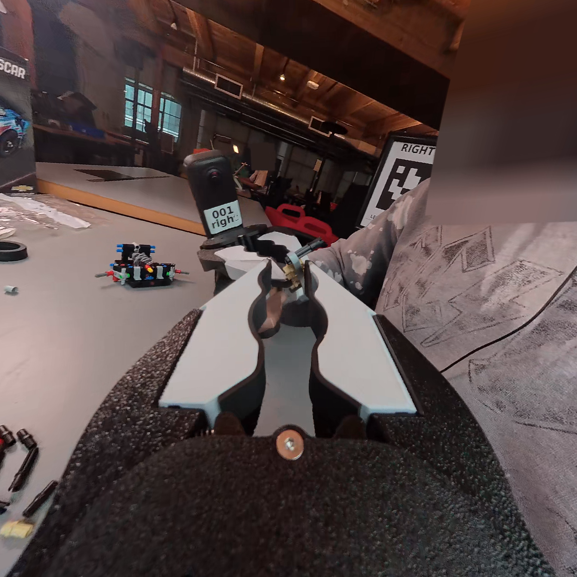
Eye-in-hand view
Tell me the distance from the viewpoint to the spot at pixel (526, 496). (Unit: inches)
Around 6.0 inches.
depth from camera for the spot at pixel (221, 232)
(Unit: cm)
I'd estimate 28.3 centimetres.
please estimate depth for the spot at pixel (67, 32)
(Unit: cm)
Looks like 319.5 centimetres.
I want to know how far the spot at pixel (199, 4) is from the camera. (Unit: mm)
Roughly 2970 millimetres.
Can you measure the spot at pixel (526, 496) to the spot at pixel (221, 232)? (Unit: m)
Looks like 0.328 metres.
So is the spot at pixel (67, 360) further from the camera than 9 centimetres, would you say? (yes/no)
yes
